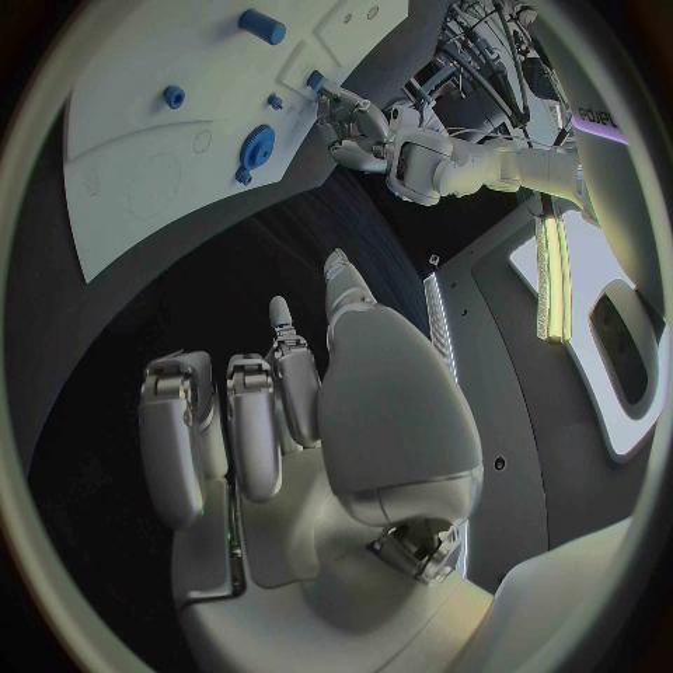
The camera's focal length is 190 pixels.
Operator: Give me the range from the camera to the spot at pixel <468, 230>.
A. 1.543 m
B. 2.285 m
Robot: B.
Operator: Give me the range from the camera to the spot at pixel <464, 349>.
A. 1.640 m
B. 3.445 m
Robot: A.
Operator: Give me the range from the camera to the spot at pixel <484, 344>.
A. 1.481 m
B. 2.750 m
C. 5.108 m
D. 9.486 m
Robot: A.
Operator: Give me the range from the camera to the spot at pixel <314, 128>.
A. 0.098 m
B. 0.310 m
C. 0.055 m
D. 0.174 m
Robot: B.
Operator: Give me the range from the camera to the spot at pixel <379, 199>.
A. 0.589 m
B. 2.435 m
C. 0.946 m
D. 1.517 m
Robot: B.
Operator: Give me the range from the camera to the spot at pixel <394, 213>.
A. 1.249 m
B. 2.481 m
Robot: B.
